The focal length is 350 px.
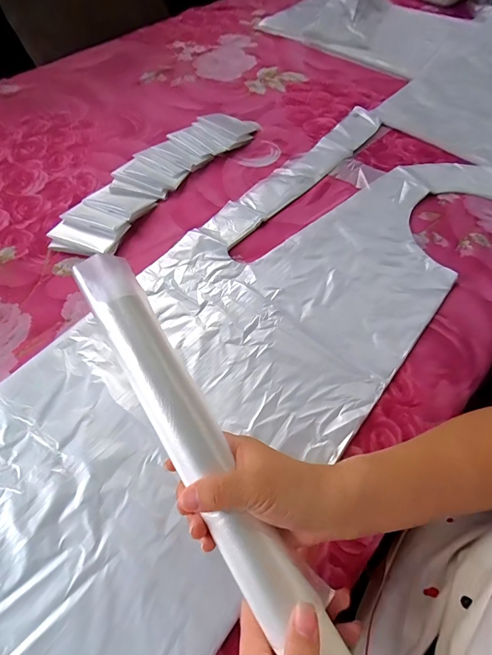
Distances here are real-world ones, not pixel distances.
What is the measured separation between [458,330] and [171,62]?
721 mm

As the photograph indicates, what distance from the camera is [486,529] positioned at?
28.8 centimetres

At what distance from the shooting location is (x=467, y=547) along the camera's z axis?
0.29 metres

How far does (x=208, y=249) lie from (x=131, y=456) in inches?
10.18

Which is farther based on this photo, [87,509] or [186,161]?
[186,161]

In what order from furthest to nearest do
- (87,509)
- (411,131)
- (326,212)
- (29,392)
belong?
1. (411,131)
2. (326,212)
3. (29,392)
4. (87,509)

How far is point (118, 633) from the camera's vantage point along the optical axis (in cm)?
25.6

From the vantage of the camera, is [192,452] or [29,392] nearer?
[192,452]

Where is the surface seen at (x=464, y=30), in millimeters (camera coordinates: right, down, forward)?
(492, -669, 779)

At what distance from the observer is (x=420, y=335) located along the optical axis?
394 mm

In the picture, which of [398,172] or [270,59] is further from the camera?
[270,59]

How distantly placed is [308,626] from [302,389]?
0.653 ft

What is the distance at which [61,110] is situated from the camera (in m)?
0.60

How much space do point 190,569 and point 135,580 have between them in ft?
0.14

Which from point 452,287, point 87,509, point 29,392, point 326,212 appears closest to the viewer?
point 87,509

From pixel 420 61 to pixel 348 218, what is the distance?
19.20 inches

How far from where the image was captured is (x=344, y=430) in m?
0.34

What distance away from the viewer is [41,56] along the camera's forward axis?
78.0 cm

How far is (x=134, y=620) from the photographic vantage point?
0.849ft

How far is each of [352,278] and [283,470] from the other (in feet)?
0.91

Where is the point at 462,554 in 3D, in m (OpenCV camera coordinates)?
(0.178, 0.187, 0.285)

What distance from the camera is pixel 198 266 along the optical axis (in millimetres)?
435

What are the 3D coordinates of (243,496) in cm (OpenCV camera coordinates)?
(-0.2, 10.6, 21.8)
